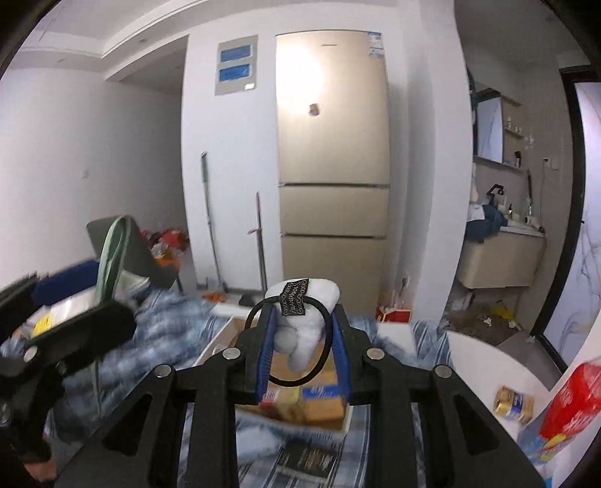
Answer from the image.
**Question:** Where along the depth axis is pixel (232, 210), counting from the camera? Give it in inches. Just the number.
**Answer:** 66.9

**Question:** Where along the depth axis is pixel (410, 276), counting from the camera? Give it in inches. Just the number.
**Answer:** 54.2

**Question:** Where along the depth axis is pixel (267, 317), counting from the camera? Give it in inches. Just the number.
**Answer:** 4.1

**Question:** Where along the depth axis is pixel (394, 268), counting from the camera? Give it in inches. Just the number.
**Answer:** 65.9

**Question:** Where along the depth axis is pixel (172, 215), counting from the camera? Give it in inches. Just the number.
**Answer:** 125.6

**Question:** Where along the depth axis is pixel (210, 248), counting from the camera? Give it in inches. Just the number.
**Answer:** 72.5

